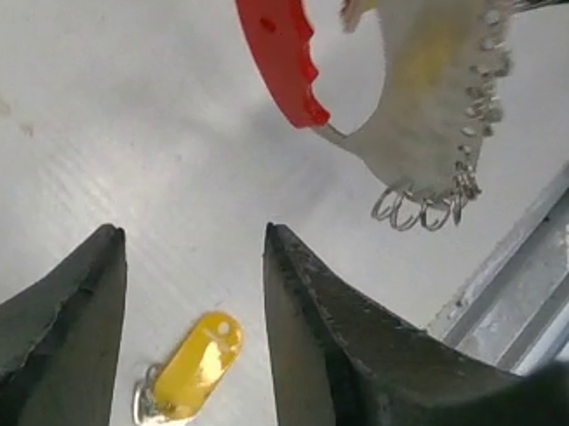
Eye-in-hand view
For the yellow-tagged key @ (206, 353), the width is 0.9 inches.
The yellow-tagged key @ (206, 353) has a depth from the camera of 11.2 inches.
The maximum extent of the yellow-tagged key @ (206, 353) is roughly 1.9 inches.
